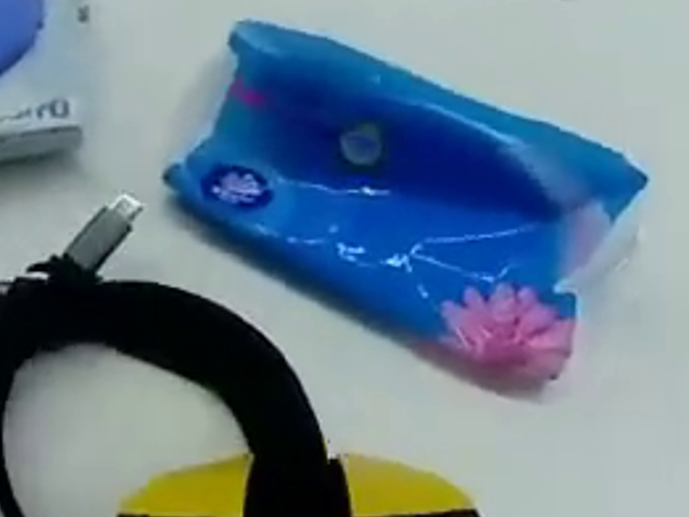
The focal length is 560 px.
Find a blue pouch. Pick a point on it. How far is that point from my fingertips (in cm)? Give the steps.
Where the fingertips would meet: pixel (341, 450), depth ≈ 12.8 cm
Blue pouch: pixel (452, 217), depth ≈ 16.2 cm
Forward = object depth − fingertip depth = 16.2 − 12.8 = 3.4 cm
Right of the fingertips ≈ 3.6 cm
Down from the fingertips ≈ -5.7 cm
Straight-line distance = √(forward² + right² + down²) = √(3.4² + 3.6² + (-5.7)²) = 7.6 cm
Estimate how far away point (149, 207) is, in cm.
17.6
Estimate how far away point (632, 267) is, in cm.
17.3
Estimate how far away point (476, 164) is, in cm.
15.7
